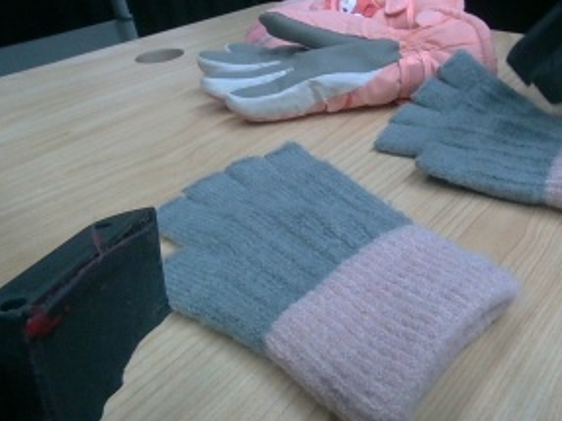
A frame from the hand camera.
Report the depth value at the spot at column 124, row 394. 147 mm
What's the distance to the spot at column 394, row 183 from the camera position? 227 mm
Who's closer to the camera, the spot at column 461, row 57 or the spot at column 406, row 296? the spot at column 406, row 296
